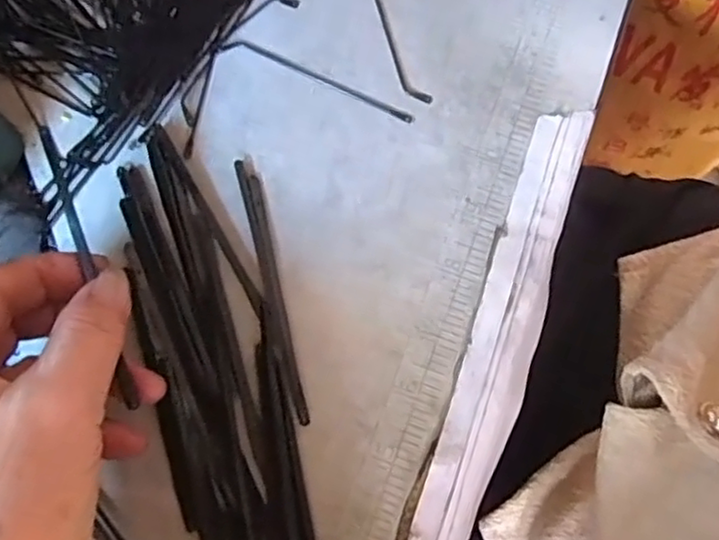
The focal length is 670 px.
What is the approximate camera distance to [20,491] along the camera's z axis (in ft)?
0.543

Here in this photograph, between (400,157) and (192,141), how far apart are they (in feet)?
0.280

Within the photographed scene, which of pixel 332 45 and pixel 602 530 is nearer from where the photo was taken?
pixel 602 530

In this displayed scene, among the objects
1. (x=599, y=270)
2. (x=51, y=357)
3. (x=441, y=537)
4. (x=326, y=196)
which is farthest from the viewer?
(x=599, y=270)

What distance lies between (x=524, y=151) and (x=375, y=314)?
92mm

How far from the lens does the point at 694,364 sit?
22.8cm

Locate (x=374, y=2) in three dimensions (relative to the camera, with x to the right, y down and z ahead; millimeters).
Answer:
(6, -116, 293)

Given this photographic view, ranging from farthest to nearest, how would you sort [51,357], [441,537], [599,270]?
[599,270]
[441,537]
[51,357]

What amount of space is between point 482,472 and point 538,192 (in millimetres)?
111

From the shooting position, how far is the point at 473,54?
0.942 ft

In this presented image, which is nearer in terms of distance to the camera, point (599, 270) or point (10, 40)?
point (10, 40)

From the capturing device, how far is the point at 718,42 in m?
0.534

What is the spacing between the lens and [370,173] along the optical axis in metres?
0.273

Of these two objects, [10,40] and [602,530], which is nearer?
[602,530]

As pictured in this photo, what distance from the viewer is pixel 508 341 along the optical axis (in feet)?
0.836

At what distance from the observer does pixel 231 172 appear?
27.0 cm

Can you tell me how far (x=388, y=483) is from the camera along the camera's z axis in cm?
24.5

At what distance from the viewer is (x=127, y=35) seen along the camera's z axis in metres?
0.286

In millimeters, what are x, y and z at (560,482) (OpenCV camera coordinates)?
(101, 106, 339)

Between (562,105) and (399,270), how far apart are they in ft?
0.325

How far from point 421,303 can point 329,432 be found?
60 millimetres

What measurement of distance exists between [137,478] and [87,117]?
5.75 inches

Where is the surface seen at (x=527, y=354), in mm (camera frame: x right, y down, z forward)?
(64, 32, 256)
